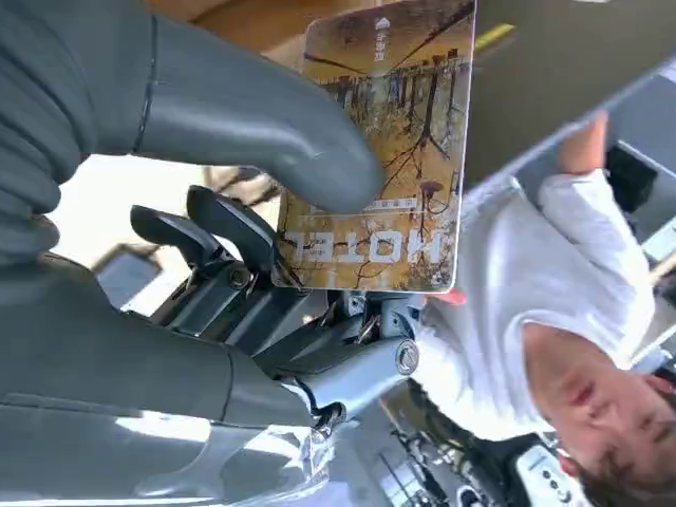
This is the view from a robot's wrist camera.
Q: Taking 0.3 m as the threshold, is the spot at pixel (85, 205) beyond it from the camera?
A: yes
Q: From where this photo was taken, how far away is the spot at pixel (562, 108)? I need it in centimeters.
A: 25.0 cm
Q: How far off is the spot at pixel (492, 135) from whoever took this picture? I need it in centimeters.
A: 25.7 cm
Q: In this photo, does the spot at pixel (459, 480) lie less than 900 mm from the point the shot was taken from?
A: no
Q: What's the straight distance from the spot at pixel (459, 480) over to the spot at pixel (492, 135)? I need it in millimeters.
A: 1862 mm
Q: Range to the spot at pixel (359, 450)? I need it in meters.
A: 3.496 m
